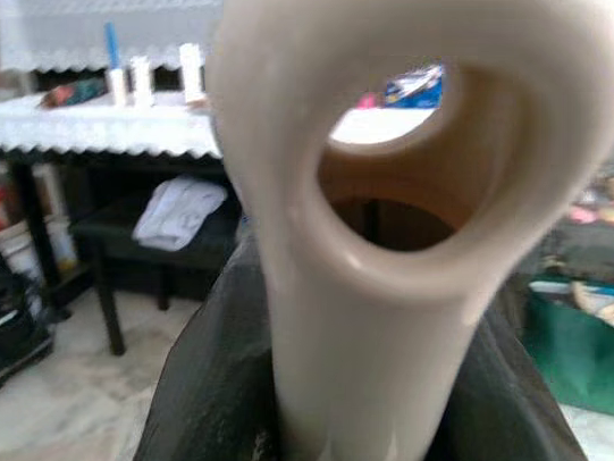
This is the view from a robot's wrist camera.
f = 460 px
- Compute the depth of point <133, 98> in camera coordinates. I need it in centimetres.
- Around 114 cm.
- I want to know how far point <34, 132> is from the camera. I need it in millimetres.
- Somewhere near 1162 mm.
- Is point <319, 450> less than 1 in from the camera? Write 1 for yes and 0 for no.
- 0
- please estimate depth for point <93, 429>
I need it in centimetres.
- About 111 cm.
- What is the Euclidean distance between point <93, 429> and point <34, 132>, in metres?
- Close to 0.76 m.
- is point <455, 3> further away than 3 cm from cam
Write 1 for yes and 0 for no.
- 1
